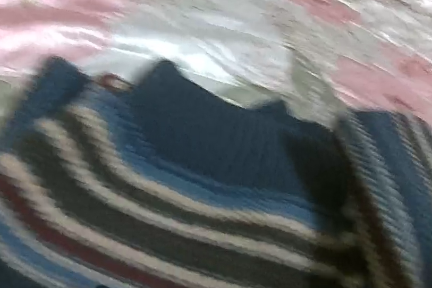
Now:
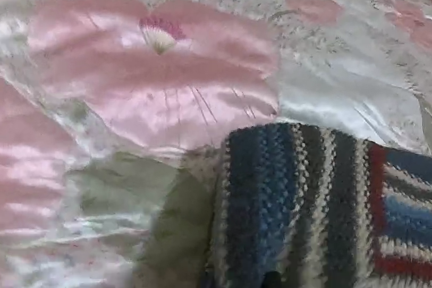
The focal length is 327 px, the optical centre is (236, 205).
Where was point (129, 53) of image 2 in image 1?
[1, 8]
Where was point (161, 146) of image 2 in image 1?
out of view
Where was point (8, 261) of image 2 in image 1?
out of view
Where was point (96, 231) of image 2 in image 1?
out of view
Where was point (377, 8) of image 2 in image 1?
out of view
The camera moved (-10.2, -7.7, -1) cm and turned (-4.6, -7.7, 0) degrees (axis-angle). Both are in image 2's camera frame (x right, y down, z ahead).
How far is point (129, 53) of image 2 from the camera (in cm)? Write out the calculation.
Match in image 1: (1, 8)
Lens distortion: too large to triangulate
Estimated depth ≈ 21.1 cm
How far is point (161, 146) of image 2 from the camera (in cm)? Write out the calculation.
Match in image 1: out of view, so can't triangulate
Estimated depth ≈ 19.1 cm
